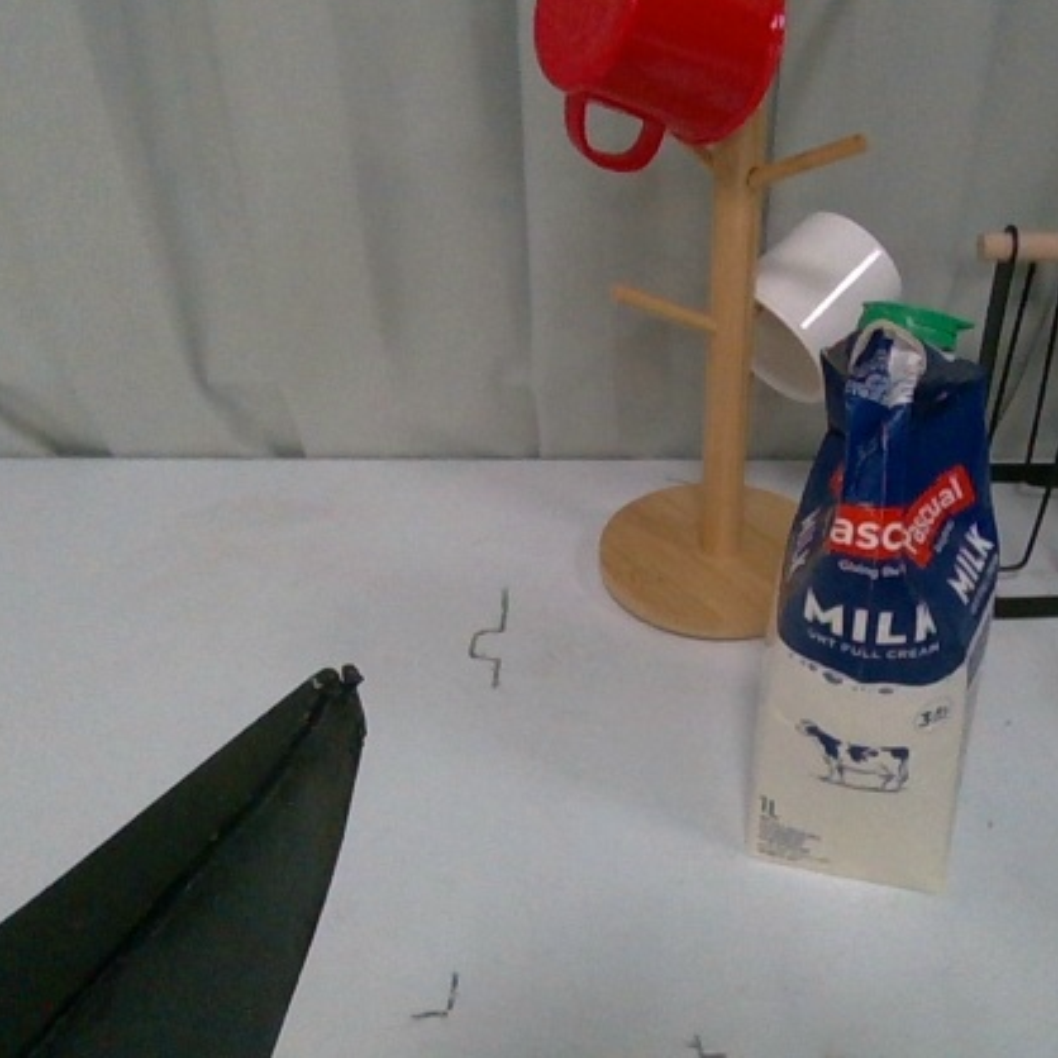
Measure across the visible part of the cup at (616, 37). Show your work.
True span ≈ 9.0 cm
Endpoints: (536, 10), (765, 89)
Span in the image = √((765 − 536)² + (89 − 10)²) = 242 px
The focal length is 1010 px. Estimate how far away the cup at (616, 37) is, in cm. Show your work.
Distance = focal length × true span ÷ span in the image = 1010 × 9.0 ÷ 242 = 37.6 cm
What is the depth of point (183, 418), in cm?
59.8
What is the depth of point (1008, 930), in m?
0.36
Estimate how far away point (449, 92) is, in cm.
48.6
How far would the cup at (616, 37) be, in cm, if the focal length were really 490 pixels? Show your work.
Distance = focal length × true span ÷ span in the image = 490 × 9.0 ÷ 242 = 18.2 cm
